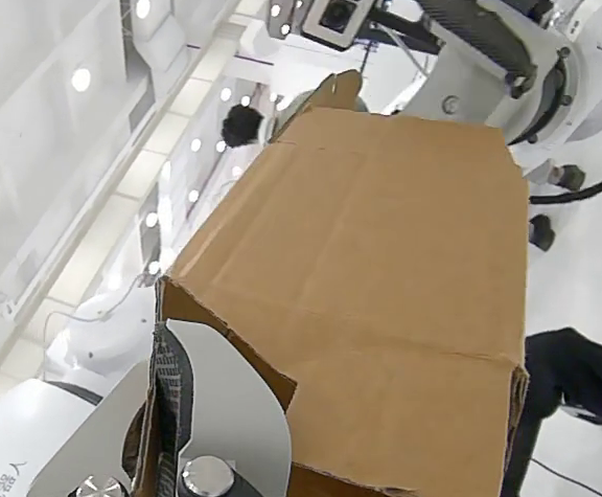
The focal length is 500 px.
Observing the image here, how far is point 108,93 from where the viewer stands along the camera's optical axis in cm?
445.4

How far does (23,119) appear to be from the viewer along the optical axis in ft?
12.055

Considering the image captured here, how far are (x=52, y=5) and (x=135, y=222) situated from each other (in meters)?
1.748

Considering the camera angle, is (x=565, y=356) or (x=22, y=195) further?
(x=22, y=195)

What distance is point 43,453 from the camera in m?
0.350

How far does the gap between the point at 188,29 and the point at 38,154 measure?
212.2 centimetres

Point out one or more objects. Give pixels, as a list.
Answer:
- carton [379, 249]

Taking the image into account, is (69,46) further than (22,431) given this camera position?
Yes

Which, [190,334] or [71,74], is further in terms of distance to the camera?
[71,74]

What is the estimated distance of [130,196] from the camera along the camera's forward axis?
15.104 feet

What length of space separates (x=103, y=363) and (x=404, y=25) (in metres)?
0.409

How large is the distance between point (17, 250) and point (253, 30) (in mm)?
3187

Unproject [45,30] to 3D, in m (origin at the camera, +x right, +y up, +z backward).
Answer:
(-1.903, 1.625, -3.680)

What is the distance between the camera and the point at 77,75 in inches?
161.20

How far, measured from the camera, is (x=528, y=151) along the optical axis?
363 millimetres

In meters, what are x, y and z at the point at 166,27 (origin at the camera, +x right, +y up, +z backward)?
(-1.310, 2.049, -4.929)

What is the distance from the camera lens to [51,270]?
413.8cm

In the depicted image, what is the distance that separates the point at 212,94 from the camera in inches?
205.75
